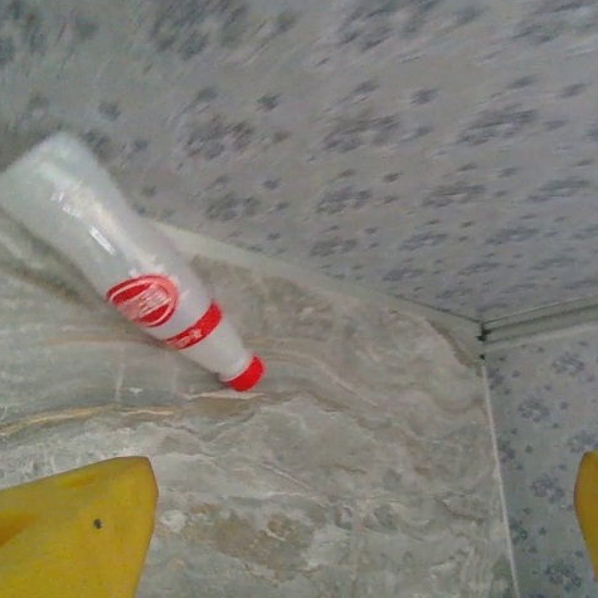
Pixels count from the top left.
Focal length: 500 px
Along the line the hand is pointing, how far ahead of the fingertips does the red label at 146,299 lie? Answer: 19.6 centimeters.
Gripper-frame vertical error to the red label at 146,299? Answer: Down 5.7 centimeters.
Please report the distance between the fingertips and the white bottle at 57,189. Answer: 24.5 centimeters.
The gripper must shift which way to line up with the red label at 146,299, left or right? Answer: Left.
